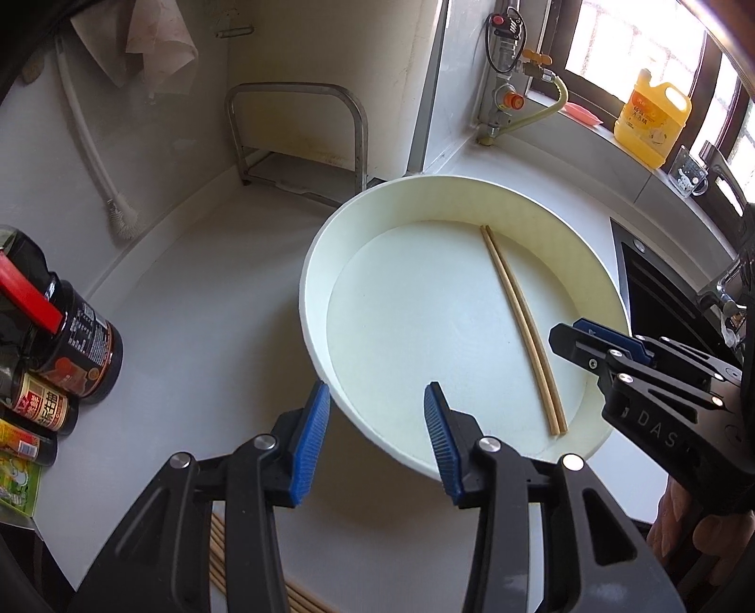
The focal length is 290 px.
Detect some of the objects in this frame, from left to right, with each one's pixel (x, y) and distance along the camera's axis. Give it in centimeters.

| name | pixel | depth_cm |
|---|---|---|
| metal rack | [356, 109] | 21.5 |
| white round basin | [401, 291] | 26.1 |
| wooden chopstick | [553, 407] | 20.4 |
| red plastic dish | [576, 111] | 36.8 |

